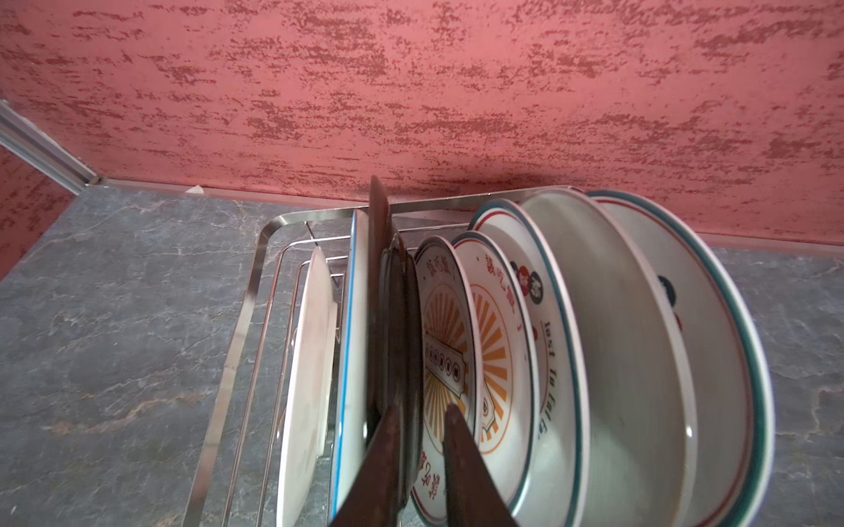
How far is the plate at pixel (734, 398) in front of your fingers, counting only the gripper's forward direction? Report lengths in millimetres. Close to 17 mm.
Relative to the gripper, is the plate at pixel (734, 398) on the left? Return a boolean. False
